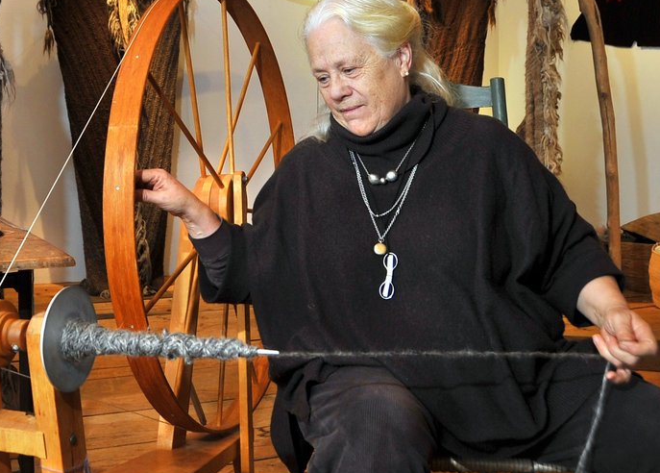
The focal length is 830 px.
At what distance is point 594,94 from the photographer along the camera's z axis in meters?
4.33

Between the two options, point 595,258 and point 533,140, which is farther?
point 533,140

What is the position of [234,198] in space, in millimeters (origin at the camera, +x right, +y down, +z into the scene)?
(-211, -84, 1832)

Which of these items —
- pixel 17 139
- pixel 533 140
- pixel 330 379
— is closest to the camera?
pixel 330 379

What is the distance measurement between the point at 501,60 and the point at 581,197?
0.88m

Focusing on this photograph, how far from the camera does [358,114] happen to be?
62.2 inches

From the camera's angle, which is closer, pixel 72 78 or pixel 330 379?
pixel 330 379

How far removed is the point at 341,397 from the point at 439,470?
221 mm

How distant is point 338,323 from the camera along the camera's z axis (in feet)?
4.97

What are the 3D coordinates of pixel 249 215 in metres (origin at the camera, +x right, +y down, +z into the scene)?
(-0.40, -0.10, 4.13)

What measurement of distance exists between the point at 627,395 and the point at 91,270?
289 cm

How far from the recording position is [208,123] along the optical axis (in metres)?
4.10

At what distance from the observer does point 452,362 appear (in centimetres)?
143

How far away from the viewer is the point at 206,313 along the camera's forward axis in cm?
363

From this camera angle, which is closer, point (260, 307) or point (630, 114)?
point (260, 307)

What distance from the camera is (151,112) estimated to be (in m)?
3.78

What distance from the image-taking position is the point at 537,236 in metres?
1.53

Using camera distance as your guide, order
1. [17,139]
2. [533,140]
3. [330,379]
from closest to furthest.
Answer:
[330,379]
[533,140]
[17,139]

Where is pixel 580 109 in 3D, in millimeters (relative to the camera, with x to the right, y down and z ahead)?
(1335, -678, 4433)

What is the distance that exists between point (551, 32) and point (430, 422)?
83.2 inches

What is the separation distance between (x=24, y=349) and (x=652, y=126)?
370 centimetres

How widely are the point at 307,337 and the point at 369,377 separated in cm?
17

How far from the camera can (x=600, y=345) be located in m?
1.33
